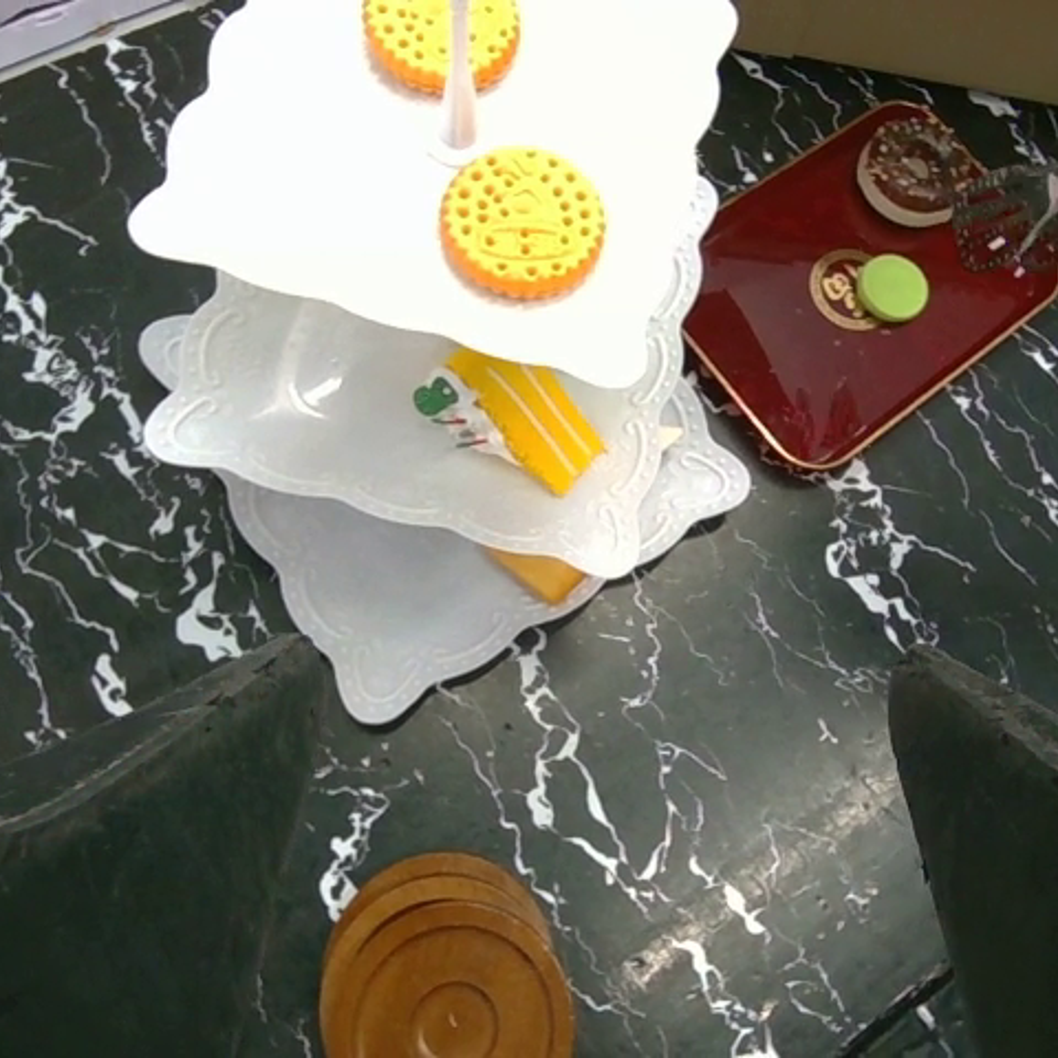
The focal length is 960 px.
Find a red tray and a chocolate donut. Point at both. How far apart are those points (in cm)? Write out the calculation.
Red tray: pixel (803, 375), depth: about 57.1 cm
Chocolate donut: pixel (909, 166), depth: about 59.2 cm
Difference in the image plane: about 15.2 cm
Depth difference = 59.2 - 57.1 = 2.1 cm
Distance = sqrt(difference in the image plane^2 + depth difference^2) = sqrt(15.2^2 + 2.1^2) = 15.3 cm
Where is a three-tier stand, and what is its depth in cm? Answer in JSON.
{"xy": [252, 199], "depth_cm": 26.4}
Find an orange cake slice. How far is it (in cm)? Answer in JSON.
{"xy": [527, 419], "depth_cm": 37.5}
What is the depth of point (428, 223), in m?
0.28
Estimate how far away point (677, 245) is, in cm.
28.6
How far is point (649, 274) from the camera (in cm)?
28.3
